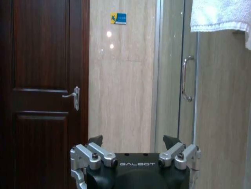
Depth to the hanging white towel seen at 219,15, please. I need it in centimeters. I'd say 39.9 centimeters.
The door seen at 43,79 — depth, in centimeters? Close to 106.0 centimeters.
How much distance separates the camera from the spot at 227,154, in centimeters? Maybe 111.4 centimeters.
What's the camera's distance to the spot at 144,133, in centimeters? About 104.9 centimeters from the camera.
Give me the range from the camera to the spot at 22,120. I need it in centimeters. Its depth is about 106.2 centimeters.
